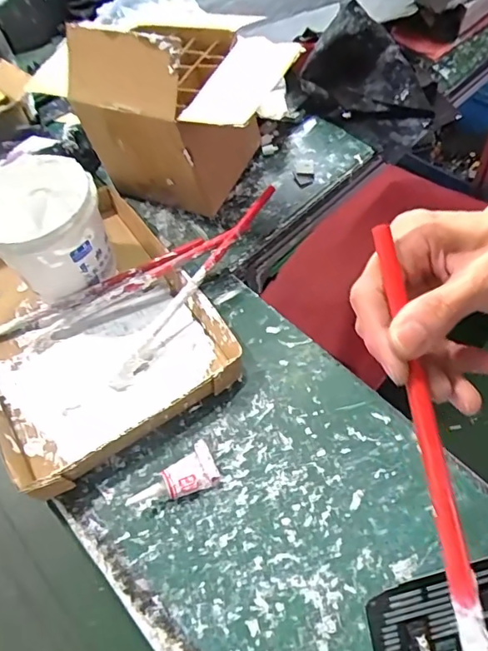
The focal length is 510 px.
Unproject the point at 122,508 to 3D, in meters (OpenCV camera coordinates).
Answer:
(-0.107, 0.161, 0.446)

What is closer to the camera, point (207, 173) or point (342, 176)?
point (207, 173)

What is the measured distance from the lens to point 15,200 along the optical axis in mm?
526

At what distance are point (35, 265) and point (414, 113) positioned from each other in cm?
49.4

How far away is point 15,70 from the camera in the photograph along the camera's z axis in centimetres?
64.4

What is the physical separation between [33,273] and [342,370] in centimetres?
32.0

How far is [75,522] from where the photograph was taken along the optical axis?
0.45 meters

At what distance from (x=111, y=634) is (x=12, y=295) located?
1.184 ft

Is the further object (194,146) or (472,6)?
(472,6)

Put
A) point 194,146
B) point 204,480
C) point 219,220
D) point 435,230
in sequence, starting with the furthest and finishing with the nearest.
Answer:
point 219,220 → point 194,146 → point 204,480 → point 435,230

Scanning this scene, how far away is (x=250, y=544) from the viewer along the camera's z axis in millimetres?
426

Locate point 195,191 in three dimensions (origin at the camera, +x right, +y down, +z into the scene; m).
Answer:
(-0.054, -0.149, 0.565)

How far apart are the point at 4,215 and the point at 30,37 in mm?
427

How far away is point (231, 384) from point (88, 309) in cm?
17.0

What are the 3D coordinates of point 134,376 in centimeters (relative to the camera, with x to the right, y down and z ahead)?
(-11.0, 5.1, 50.7)

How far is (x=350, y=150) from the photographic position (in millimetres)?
644

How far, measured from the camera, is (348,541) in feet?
1.38

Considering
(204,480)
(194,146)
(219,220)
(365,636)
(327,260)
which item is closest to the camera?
(365,636)

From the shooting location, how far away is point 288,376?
1.645 ft

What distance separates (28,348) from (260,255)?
0.27 m

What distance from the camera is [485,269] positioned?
237 millimetres

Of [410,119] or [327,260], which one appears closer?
[410,119]

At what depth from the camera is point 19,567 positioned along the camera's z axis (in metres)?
0.45
